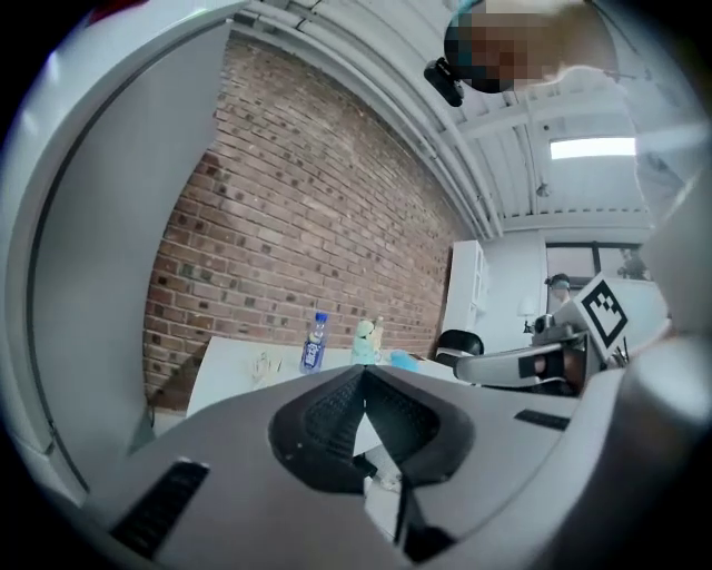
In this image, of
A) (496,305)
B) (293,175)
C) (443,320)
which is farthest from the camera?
(496,305)

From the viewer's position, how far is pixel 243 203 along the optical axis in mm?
578

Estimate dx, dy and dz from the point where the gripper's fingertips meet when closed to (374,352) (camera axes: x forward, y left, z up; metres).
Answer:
(0.342, -0.033, -0.135)

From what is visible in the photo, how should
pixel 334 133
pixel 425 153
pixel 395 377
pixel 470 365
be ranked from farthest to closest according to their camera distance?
1. pixel 425 153
2. pixel 334 133
3. pixel 470 365
4. pixel 395 377

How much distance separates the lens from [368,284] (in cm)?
103.1

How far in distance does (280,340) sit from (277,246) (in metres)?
0.424

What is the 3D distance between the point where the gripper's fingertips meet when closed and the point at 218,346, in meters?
0.642

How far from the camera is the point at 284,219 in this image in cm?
69.6

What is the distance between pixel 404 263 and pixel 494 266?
7.266 feet

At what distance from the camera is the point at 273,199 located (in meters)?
0.655

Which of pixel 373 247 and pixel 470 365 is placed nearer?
pixel 470 365

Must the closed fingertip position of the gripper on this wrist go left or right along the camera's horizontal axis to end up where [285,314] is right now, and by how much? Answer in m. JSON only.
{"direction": "left", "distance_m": 0.346}

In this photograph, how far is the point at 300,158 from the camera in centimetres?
71.0

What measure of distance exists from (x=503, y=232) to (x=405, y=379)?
3492mm

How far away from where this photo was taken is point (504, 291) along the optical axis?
2.174 meters

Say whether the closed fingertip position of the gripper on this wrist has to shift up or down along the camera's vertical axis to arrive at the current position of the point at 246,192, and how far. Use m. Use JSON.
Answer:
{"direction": "up", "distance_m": 0.445}

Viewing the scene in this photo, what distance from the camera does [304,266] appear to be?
77.2cm

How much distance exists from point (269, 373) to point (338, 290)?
22.69 inches

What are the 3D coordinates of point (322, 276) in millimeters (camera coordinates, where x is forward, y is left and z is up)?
(833, 188, 42)

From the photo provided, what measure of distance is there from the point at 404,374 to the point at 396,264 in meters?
1.139

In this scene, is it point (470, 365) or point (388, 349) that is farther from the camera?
point (388, 349)

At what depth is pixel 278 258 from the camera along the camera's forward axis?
695 mm

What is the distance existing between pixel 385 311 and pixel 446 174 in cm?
155.5

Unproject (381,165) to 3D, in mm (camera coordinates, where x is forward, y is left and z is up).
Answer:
(1058, -153, 859)

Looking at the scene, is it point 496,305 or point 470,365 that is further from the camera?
point 496,305

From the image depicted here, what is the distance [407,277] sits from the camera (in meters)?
1.281

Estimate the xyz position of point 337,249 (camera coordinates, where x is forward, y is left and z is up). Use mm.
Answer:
(881, 117, 186)
